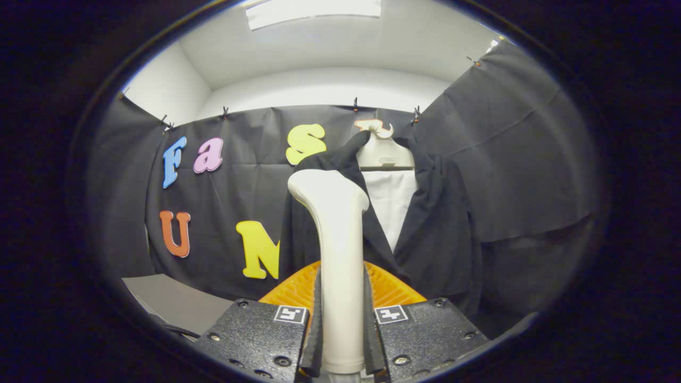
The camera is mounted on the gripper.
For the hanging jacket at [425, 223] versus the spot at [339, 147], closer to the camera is the hanging jacket at [425, 223].
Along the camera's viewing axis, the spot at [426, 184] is twelve inches out.
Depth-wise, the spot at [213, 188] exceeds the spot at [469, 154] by six inches.
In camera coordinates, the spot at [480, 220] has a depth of seventeen inches.
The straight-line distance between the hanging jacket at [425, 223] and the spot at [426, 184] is three inches.
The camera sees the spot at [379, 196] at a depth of twelve inches.
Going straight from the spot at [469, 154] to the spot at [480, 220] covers eleven inches.
